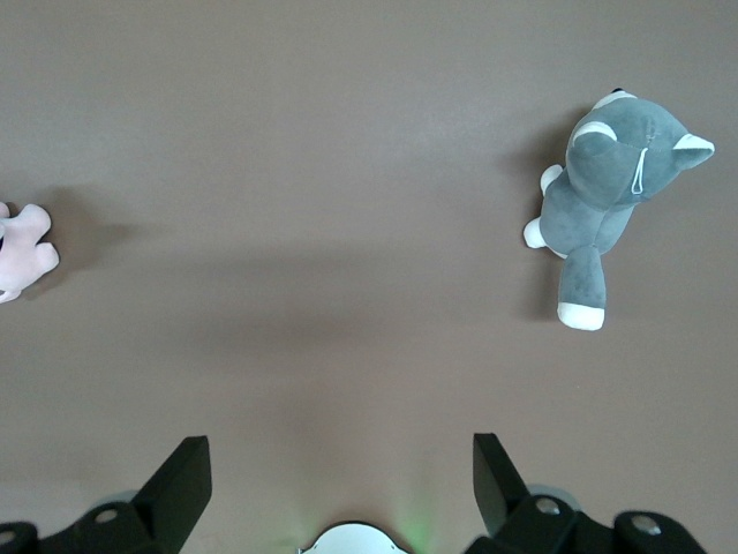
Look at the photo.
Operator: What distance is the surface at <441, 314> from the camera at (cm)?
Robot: approx. 64.2 centimetres
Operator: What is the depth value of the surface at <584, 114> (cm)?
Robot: approx. 57.7 centimetres
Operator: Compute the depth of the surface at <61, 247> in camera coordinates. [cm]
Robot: approx. 64.1 centimetres
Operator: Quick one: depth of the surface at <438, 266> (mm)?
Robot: approx. 627 millimetres
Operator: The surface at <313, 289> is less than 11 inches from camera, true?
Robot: no
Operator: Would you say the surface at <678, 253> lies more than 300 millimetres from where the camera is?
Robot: yes
